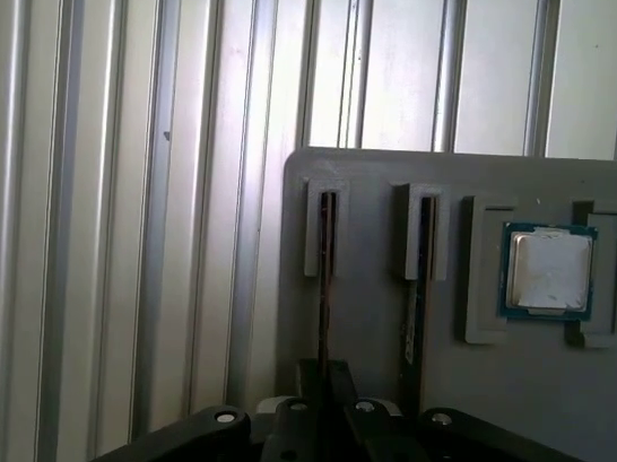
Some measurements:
**Question:** If the square processor chip @ [546, 260] is the target, which direction of camera turn would worsen the aim, left or right?
**Answer:** left

**Question:** Suppose the image is cut in two down the middle and only the left piece is saved. Is the part of the grey parts tray @ [564, 383] in the saved piece?
**Answer:** no

